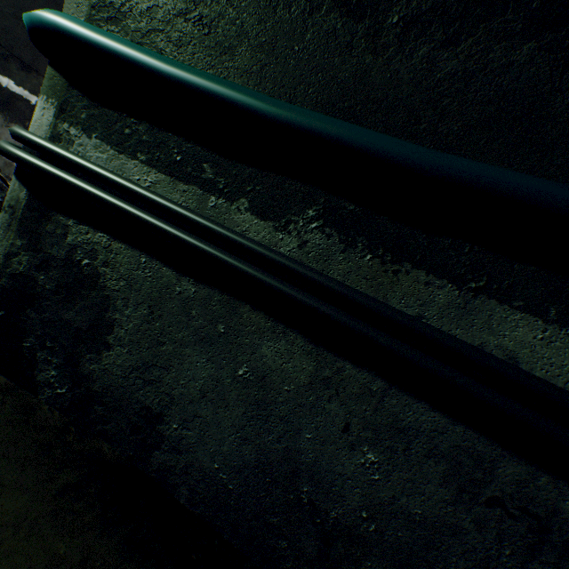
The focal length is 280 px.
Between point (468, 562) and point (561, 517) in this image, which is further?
point (468, 562)

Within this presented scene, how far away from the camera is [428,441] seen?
961mm

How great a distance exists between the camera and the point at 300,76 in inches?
44.1

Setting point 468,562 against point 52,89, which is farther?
point 52,89

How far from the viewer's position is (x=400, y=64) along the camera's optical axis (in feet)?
3.31

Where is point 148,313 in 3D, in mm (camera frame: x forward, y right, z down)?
(1317, -628, 134)

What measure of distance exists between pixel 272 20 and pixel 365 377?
4.73ft

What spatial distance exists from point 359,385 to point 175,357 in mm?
805

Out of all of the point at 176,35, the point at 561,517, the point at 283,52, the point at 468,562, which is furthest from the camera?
the point at 176,35

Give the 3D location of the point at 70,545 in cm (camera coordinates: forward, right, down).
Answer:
(95, -71, 87)

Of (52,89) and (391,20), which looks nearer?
(391,20)

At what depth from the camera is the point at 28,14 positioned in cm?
121

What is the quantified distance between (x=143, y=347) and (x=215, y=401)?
0.43 metres

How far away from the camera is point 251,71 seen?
1174 millimetres

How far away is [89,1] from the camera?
128cm

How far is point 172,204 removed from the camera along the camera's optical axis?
121 centimetres

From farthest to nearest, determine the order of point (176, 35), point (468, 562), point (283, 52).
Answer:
1. point (176, 35)
2. point (283, 52)
3. point (468, 562)

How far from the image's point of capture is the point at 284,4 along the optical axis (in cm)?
112

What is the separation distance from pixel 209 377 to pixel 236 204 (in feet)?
2.47

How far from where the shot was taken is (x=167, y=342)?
130 cm

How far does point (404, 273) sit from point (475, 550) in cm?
90

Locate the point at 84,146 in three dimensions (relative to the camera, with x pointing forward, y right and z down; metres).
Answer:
(1.34, -0.94, -0.65)

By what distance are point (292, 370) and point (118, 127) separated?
1.33m
